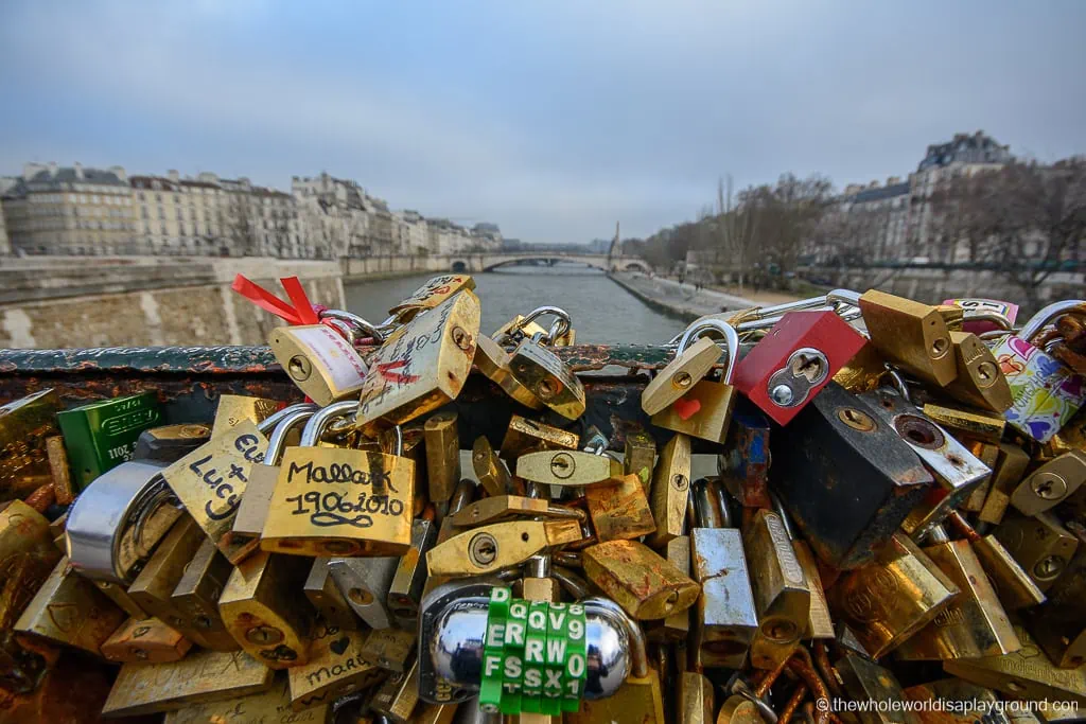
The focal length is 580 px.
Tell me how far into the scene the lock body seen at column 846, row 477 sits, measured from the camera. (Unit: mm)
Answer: From the viewpoint of this photo, the lock body seen at column 846, row 477 is 202 millimeters away.
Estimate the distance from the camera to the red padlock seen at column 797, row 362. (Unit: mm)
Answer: The depth of the red padlock seen at column 797, row 362 is 206 millimeters.
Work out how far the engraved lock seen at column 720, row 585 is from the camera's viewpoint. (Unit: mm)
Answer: The distance between the lens and the engraved lock seen at column 720, row 585 is 202 millimeters.
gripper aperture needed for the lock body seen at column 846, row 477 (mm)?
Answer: For the lock body seen at column 846, row 477, the width is 63 millimeters.
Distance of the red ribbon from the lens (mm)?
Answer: Looking through the camera, the red ribbon is about 269 millimeters away.
